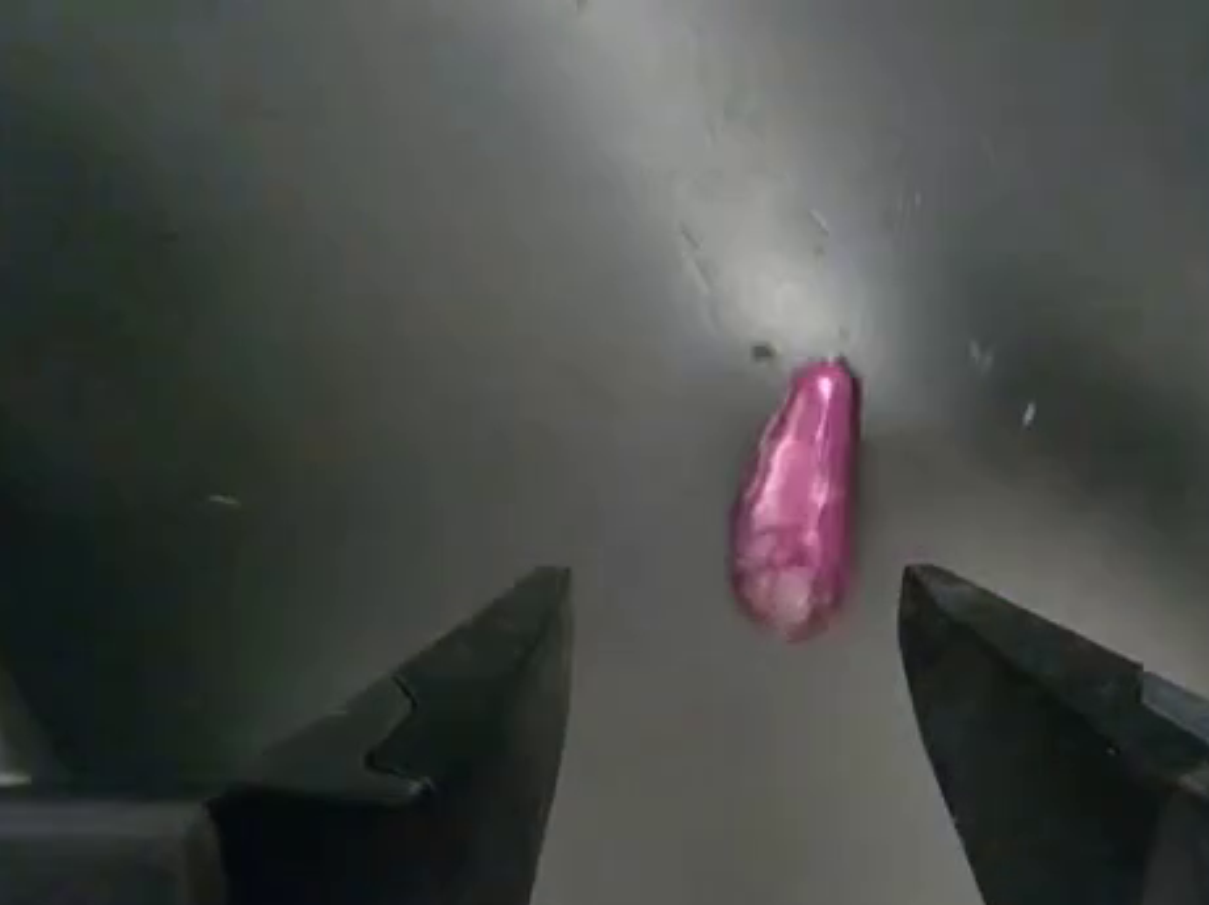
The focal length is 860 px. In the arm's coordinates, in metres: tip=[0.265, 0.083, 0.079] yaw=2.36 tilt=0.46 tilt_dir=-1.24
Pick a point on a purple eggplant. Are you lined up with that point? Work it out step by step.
Purple eggplant: pixel (793, 497)
Going straight down, the gripper lands at: (881, 502)
Error right in the picture ~ -0.014 m
Error up in the picture ~ 0.004 m
Picture right, in the arm's axes = (cos(yaw), sin(yaw)) = (cos(2.36), sin(2.36)) = (-0.710, 0.704)
Picture up, in the arm's axes = (-sin(yaw), cos(yaw)) = (-0.704, -0.710)
Move = error right * picture right + error up * picture up = -0.014 * (-0.710, 0.704) + 0.004 * (-0.704, -0.710) = (0.007, -0.013) m
Goal = tip + move = (0.265, 0.083) + (0.007, -0.013) = (0.272, 0.070) m
Length of the move = sqrt(0.007**2 + (-0.013)**2) = 0.015 m
Lined up (within 0.02 m)? 0.015 < 0.02, so yes
